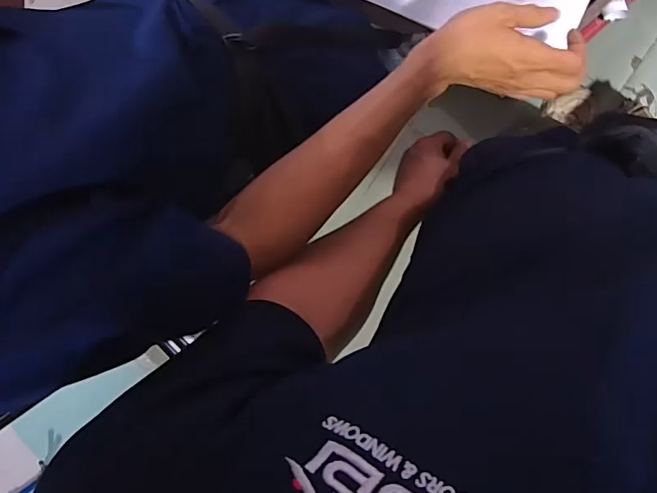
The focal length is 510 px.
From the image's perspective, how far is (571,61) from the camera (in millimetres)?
382

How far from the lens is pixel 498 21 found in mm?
380

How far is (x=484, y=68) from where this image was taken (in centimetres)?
39.6

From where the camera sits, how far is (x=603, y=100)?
1129 mm

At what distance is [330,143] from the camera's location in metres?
0.412

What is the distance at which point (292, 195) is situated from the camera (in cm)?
41.2

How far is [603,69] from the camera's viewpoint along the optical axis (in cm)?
110.8

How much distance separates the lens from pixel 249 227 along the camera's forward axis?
41.2 cm

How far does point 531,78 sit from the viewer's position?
1.301ft

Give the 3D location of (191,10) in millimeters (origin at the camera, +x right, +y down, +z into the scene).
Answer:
(-133, -220, 435)
